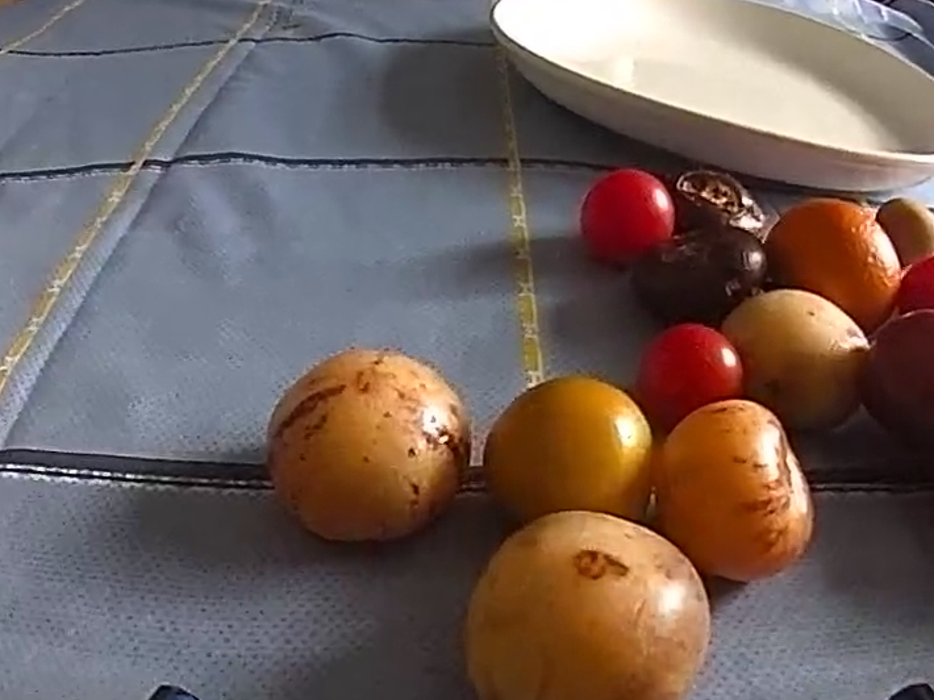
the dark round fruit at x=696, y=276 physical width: 0.04 metres
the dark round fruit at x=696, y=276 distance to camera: 0.23 metres
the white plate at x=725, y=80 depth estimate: 0.41 metres
